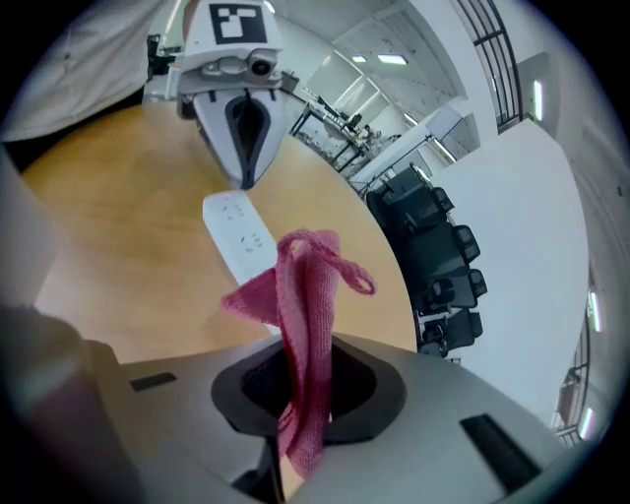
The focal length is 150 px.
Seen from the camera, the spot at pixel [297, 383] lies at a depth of 7.7 centimeters.
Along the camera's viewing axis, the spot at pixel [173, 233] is 13.3 centimeters out.
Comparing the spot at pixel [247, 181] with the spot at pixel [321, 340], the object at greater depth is the spot at pixel [247, 181].
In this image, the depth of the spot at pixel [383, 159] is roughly 203.2 centimeters.
